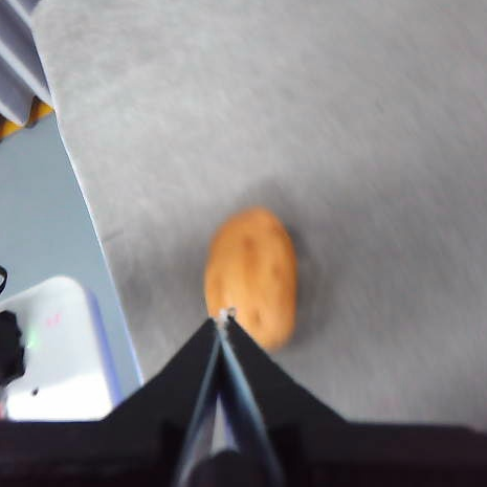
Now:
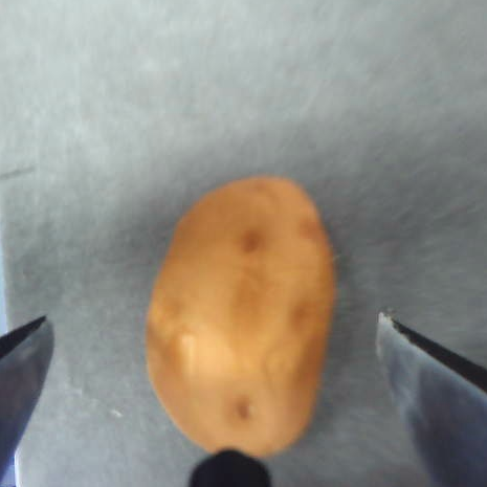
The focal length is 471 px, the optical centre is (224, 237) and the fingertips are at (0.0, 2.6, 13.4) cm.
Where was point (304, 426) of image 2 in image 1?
[289, 326]
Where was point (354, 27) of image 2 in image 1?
[289, 116]
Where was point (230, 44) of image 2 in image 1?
[221, 139]
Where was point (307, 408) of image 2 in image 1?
[289, 317]
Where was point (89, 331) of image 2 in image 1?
[172, 313]
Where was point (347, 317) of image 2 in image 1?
[311, 278]
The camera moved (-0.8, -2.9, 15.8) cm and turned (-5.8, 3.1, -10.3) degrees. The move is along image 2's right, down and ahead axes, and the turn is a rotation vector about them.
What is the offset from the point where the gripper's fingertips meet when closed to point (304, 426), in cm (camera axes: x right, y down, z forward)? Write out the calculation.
Same point in image 1: (289, 326)
Lens distortion: small
Without the rotation = (289, 326) rotated by (5.8, -3.1, 10.3) degrees = (250, 285)
Shift in y = 285 - 426 = -141 px
Pixels from centre = 285 - 237 = 48 px
Depth = (focal length × move down - pixels from centre × move ahead) / shift = (471 × (-2.9) - 48 × 15.8) / (-141) = (-1365.9 - 758.4) / (-141) = -2124.3 / (-141) = 15.1 cm
Right of the camera = (x - centre x) × depth / focal length = (304 - 224) × 15.1 / 471 = 2.6 cm
Down from the camera = (y - centre y) × depth / focal length = (426 - 237) × 15.1 / 471 = 6.1 cm
Offset = (right, down, depth) - fingertips = (2.6, 6.1, 15.1) - (0.0, 2.6, 13.4) = (2.6, 3.5, 1.7) cm
Between the fingers? no
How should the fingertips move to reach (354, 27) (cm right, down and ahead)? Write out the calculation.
Same point in image 1: (289, 116)
Lens distortion: small
Without the rotation = (289, 116) rotated by (5.8, -3.1, 10.3) degrees = (290, 77)
Shift in x = 290 - 354 = -64 px
Pixels from centre = 290 - 224 = 66 px
Depth = (focal length × move right - pixels from centre × move ahead) / shift = (471 × (-0.8) - 66 × 15.8) / (-64) = (-376.8 - 1042.8) / (-64) = -1419.6 / (-64) = 22.2 cm
Right of the camera = (x - centre x) × depth / focal length = (354 - 224) × 22.2 / 471 = 6.1 cm
Down from the camera = (y - centre y) × depth / focal length = (27 - 237) × 22.2 / 471 = -9.9 cm
Offset = (right, down, depth) - fingertips = (6.1, -9.9, 22.2) - (0.0, 2.6, 13.4) = (6.1, -12.5, 8.8) cm
Between the fingers? no
